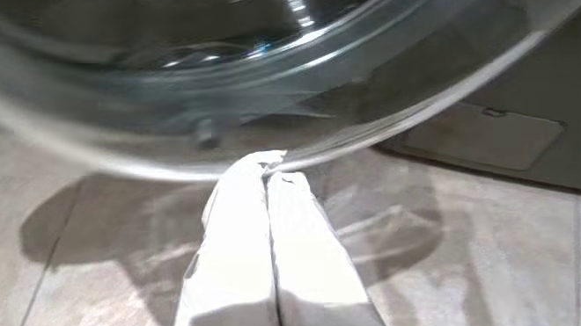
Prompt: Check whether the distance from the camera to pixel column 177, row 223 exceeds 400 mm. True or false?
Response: True.

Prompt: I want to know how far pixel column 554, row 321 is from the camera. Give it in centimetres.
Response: 72.8 cm.

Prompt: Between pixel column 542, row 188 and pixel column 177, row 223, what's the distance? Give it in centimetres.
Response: 49.1 cm.

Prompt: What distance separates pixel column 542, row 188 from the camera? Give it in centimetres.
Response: 82.2 cm.

